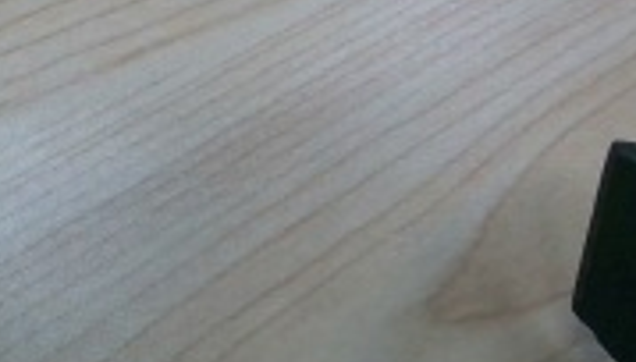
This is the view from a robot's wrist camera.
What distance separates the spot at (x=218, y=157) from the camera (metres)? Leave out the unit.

0.115

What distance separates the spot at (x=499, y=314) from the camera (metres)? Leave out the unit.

0.112

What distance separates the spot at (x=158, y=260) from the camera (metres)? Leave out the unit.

0.106

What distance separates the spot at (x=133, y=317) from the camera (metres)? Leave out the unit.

0.102

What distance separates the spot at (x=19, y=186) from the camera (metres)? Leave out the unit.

0.107

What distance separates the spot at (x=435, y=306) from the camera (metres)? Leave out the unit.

0.111

